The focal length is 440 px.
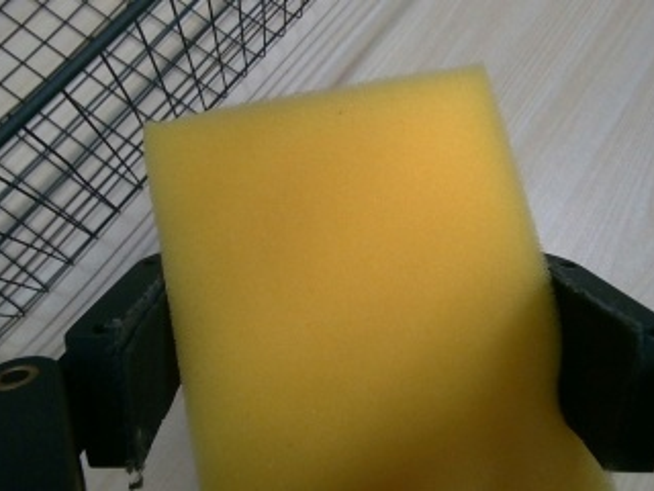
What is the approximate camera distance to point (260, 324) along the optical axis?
0.076m

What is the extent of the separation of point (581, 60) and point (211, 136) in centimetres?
20.9

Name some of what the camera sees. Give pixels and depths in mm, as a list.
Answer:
- basket [11, 134]: 97 mm
- sponge [360, 297]: 77 mm

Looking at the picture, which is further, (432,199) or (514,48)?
(514,48)

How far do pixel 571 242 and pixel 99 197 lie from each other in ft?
0.654

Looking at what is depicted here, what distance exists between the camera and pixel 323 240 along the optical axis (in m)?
0.078

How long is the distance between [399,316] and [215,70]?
0.159 m

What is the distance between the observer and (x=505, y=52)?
212mm

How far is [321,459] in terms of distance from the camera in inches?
2.86

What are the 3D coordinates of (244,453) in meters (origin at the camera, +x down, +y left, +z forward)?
(0.034, 0.014, 0.072)

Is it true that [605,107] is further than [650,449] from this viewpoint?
Yes

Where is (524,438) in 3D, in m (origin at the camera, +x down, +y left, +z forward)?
(0.034, -0.034, 0.078)

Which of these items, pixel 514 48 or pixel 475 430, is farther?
pixel 514 48

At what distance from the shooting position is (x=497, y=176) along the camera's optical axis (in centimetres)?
8.4

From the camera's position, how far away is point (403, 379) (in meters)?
0.076

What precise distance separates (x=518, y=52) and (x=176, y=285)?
205 millimetres

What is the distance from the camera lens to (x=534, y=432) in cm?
7.8

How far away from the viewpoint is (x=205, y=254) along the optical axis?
0.254ft
